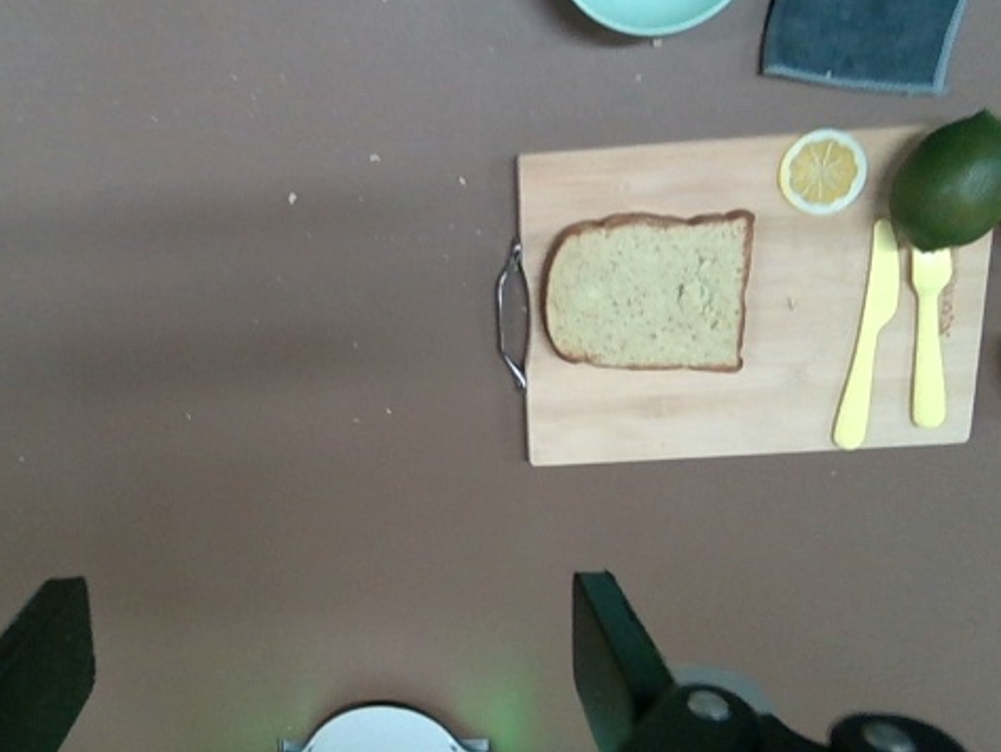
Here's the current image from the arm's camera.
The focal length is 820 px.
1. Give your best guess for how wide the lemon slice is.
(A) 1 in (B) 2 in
B
